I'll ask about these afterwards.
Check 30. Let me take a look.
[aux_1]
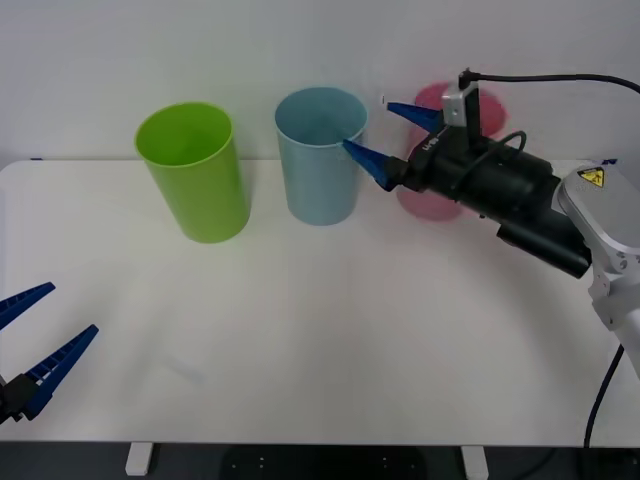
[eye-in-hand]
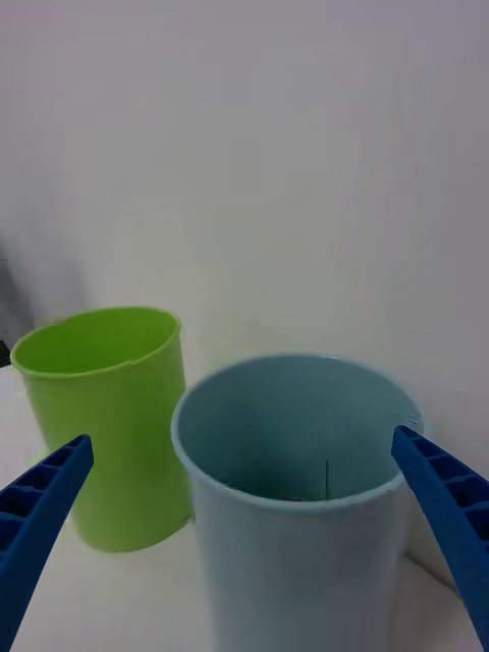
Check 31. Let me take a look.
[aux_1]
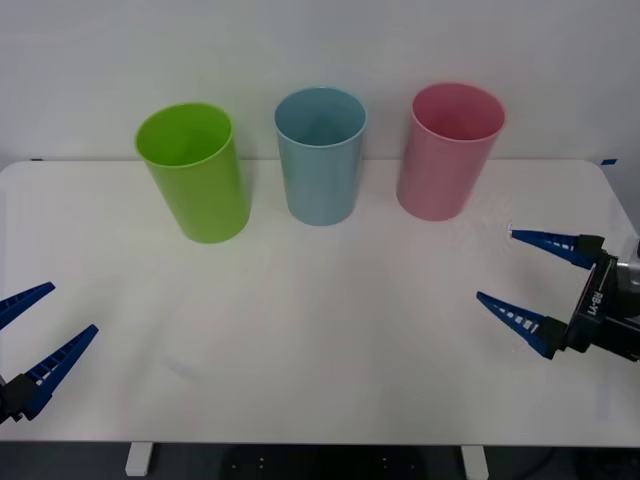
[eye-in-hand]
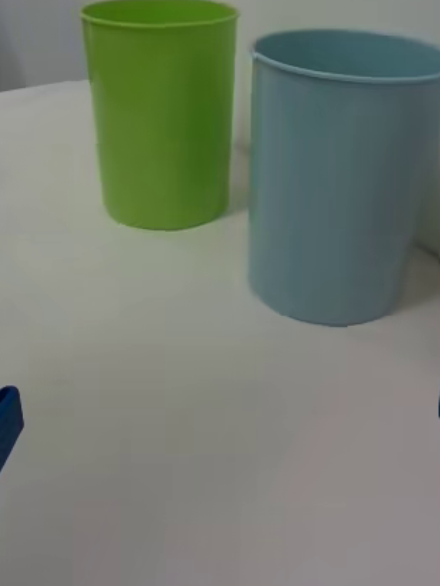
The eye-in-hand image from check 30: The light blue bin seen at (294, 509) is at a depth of 19.3 cm.
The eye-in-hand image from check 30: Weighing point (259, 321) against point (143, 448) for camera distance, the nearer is point (143, 448).
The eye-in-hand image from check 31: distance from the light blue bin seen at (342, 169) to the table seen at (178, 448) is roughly 23.0 cm
